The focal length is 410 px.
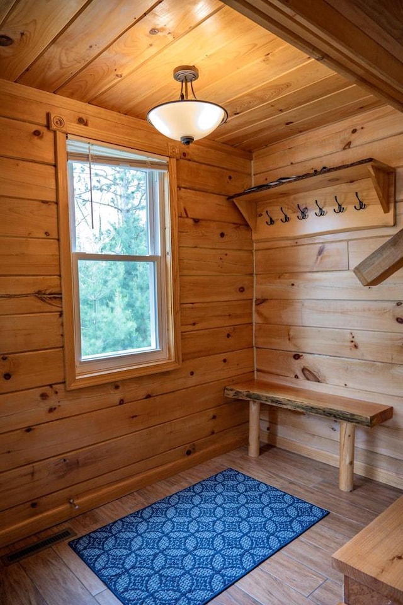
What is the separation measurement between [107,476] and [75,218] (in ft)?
5.03

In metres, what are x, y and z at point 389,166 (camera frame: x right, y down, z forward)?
(1.10, -0.80, 2.43)

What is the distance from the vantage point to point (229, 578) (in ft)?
5.99

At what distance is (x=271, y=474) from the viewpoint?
9.06 ft

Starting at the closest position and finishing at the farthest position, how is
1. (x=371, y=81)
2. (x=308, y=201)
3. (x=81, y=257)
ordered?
(x=371, y=81)
(x=81, y=257)
(x=308, y=201)

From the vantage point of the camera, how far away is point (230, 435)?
3162mm

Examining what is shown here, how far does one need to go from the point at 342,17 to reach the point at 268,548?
7.31 feet

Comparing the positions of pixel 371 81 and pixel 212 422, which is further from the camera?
pixel 212 422

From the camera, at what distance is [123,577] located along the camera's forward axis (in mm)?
1845

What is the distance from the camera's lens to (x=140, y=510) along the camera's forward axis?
238cm

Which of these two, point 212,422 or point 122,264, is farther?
point 212,422

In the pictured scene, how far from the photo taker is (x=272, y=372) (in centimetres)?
323

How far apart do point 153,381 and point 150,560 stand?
1.01 metres

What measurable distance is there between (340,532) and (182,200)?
216 centimetres

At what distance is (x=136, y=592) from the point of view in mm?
1760

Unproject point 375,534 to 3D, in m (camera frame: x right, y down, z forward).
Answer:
(0.63, 0.84, 1.50)

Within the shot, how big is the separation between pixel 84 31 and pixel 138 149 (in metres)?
0.91

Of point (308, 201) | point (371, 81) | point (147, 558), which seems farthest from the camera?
point (308, 201)

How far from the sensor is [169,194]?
2713mm

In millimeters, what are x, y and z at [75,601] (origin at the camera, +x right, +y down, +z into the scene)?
(-522, 1236, 1715)

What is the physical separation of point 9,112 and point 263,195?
1.69 meters

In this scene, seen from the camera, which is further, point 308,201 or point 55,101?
point 308,201

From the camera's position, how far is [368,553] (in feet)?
4.57
